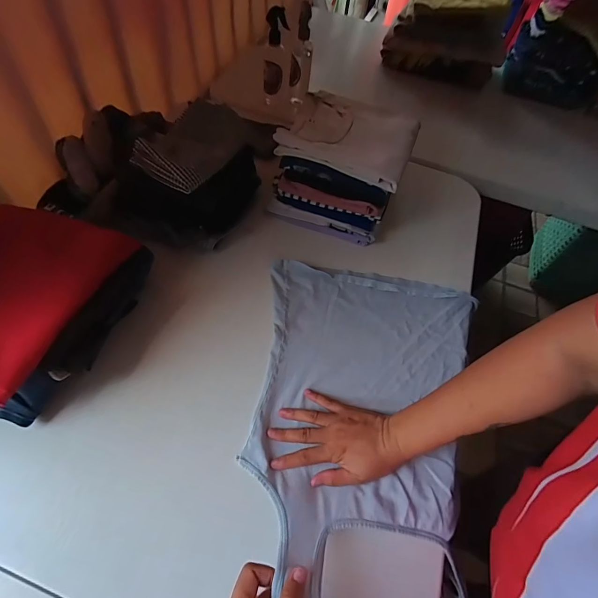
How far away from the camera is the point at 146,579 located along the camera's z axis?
0.392 m

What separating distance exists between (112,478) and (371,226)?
0.550m

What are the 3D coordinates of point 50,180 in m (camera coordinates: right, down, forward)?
(-0.424, -0.203, 0.604)

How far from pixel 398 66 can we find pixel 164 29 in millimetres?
715

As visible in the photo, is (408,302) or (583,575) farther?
(408,302)

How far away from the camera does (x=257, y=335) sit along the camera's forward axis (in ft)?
2.112

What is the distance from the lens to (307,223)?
67.4cm

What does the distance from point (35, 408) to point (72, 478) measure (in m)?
0.097

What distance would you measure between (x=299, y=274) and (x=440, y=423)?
0.326 meters

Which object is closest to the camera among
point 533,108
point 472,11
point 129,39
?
point 129,39

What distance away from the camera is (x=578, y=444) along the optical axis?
0.269 metres

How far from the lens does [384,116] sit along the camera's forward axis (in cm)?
66.3

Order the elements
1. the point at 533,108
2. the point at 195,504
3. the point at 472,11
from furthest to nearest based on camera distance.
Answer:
the point at 533,108 > the point at 472,11 > the point at 195,504

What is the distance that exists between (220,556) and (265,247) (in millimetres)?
469

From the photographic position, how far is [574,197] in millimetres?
878

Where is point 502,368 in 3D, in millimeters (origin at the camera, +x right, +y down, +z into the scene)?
(203, 69, 353)

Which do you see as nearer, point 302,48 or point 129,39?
point 129,39

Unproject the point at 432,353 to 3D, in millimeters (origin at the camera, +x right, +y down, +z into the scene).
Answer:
(210, 85, 554)

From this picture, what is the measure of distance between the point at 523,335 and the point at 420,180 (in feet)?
1.848

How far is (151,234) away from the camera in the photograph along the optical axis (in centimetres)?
58.7

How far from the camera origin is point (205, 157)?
0.567 m

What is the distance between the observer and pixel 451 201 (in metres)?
0.825

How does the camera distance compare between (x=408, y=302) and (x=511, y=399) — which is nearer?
(x=511, y=399)
